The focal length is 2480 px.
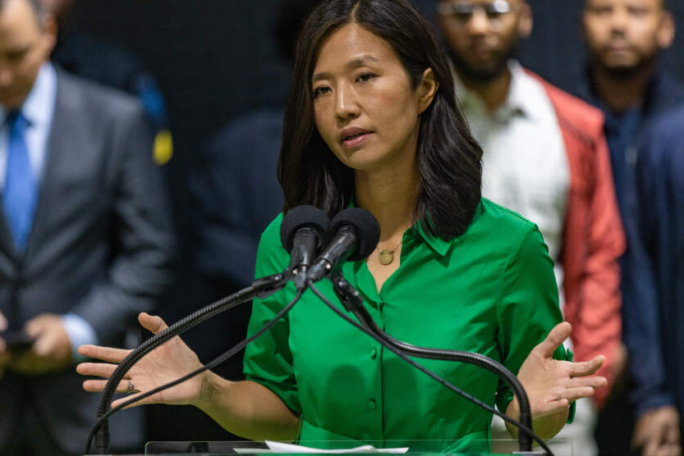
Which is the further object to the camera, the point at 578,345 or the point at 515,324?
the point at 578,345

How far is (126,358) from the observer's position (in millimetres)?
3516

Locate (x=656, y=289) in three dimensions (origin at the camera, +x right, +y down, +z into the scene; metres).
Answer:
(1.00, 0.20, 7.88)

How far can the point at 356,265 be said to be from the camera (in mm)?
4277

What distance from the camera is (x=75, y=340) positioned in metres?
7.22

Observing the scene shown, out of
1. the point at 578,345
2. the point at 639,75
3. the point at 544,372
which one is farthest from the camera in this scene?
the point at 639,75

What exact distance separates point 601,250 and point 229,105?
2.21m

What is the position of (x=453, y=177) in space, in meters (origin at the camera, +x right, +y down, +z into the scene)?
(0.19, -0.09, 4.24)

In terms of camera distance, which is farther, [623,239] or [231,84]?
[231,84]

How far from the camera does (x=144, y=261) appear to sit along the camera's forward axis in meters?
7.59

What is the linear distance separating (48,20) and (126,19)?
144 centimetres

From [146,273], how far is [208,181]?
655 millimetres

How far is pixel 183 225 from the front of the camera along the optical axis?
9241 mm

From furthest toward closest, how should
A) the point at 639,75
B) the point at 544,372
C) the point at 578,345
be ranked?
the point at 639,75, the point at 578,345, the point at 544,372

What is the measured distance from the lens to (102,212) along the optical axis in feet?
24.8

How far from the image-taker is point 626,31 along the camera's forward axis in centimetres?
845

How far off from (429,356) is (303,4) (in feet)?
14.3

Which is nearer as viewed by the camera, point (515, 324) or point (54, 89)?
point (515, 324)

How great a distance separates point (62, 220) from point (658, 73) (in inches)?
92.6

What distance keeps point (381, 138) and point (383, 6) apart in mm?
226

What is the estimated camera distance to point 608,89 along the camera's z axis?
8.49 m

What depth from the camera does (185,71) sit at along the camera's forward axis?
918 centimetres

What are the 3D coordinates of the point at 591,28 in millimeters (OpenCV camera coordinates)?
(859, -688, 8536)
